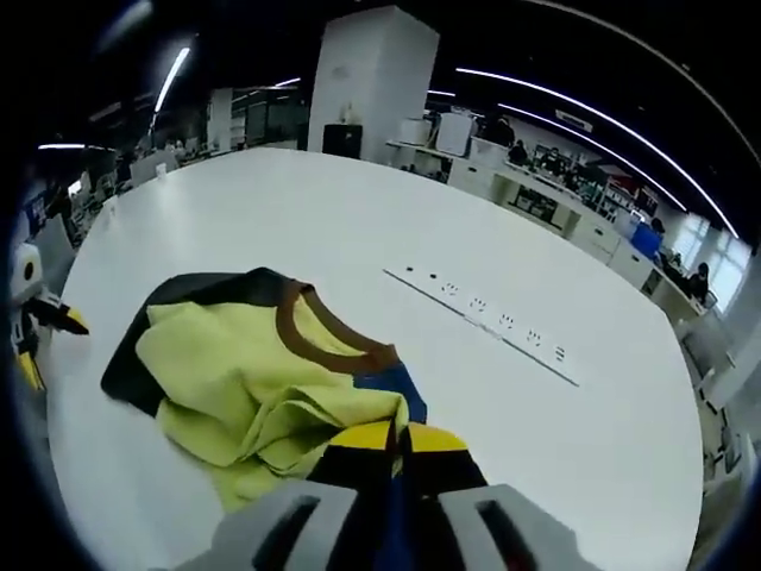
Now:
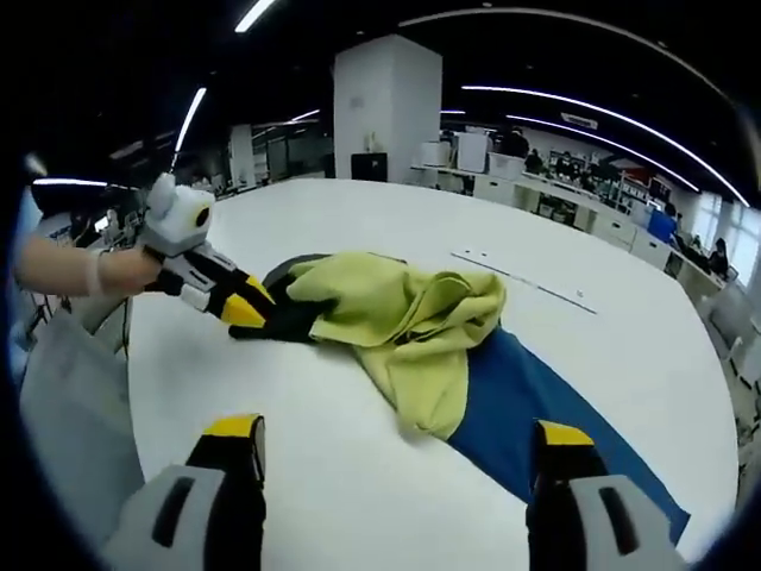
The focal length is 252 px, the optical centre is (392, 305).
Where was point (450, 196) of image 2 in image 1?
[420, 182]
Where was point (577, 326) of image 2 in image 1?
[546, 416]
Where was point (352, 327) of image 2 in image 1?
[196, 427]
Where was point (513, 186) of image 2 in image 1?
[492, 174]
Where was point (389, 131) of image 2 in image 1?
[369, 105]
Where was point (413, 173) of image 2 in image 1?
[388, 149]
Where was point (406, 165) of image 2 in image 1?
[381, 141]
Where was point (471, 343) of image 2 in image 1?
hidden
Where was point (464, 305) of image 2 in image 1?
hidden
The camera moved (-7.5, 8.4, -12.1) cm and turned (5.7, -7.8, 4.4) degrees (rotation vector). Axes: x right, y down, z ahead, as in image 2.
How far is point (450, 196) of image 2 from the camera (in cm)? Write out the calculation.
In image 1: (420, 182)
Lens distortion: too large to triangulate
Depth ≈ 86.4 cm
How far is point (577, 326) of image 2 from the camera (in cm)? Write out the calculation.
In image 1: (546, 416)
Lens distortion: too large to triangulate
Depth ≈ 28.2 cm
